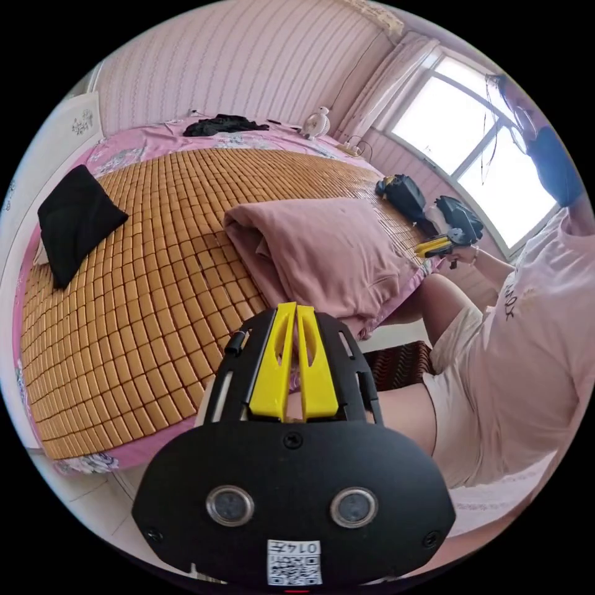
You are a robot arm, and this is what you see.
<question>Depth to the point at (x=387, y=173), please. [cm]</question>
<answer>194.5 cm</answer>
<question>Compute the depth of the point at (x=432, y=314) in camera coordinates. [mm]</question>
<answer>628 mm</answer>
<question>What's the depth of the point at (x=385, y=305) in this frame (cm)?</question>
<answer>51.7 cm</answer>
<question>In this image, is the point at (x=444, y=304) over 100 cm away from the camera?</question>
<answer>No</answer>
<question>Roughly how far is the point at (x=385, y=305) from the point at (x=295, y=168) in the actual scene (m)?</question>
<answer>0.839 m</answer>
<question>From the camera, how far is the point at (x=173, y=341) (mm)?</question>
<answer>273 mm</answer>
